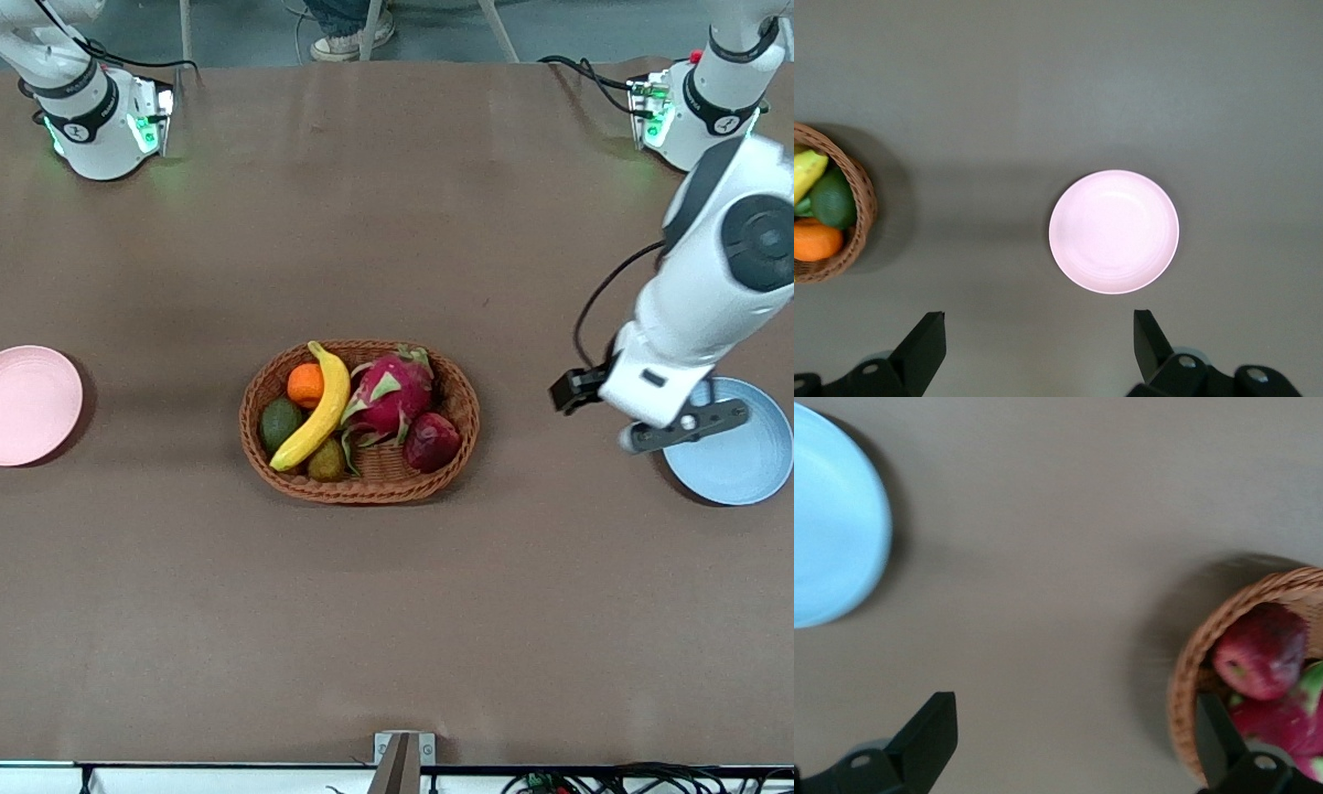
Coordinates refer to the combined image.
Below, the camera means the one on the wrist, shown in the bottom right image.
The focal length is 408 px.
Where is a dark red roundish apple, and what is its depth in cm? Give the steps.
Location: (1258, 651)
Opposite edges: (1237, 690), (1290, 611)
Apparent size = √((1290 − 1237)² + (690 − 611)²) = 95 px
Physical size ≈ 8.2 cm
Distance = focal length × physical size ÷ apparent size = 408 × 8.2 ÷ 95 = 35.2 cm
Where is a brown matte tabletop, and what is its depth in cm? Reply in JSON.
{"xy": [1109, 464], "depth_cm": 37.6}
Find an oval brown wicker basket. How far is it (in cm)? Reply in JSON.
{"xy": [1287, 588], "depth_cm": 34.2}
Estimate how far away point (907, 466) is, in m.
0.364
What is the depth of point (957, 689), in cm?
40.8
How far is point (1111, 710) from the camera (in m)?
0.425
